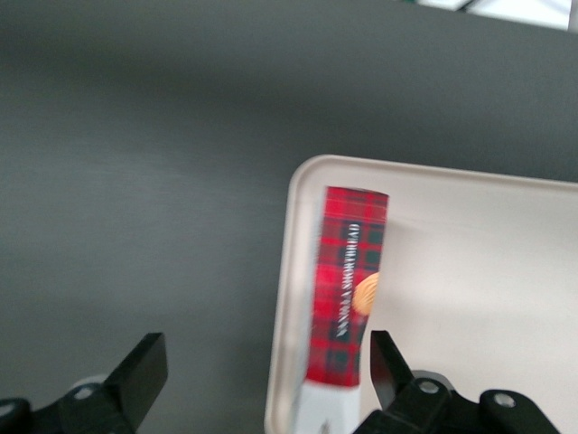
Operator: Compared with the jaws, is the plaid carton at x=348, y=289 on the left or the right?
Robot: Right, I think.
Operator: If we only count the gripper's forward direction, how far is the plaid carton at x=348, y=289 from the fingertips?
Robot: Around 4.6 centimeters forward.
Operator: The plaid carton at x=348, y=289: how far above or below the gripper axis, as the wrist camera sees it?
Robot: Move 0.4 centimeters up.
